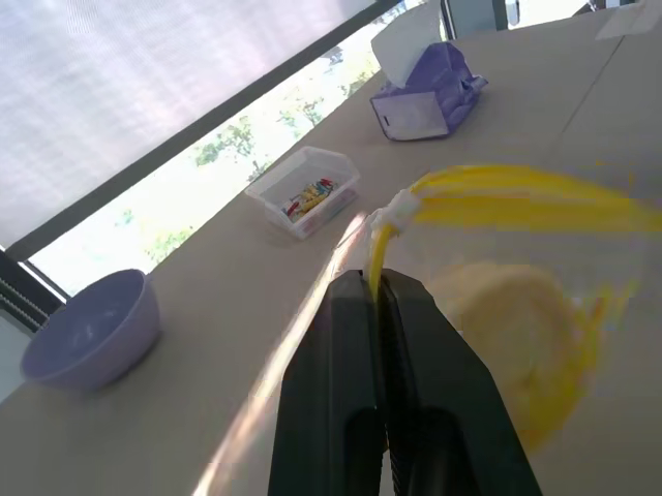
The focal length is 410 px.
Prompt: Width of the purple tissue box at (440, 93) greater than 20 cm?
Response: No.

Prompt: Along whichever side is longest, how long is the purple tissue box at (440, 93)? Use cm. A rough figure will do. Tell me briefly.
Response: close to 13 cm

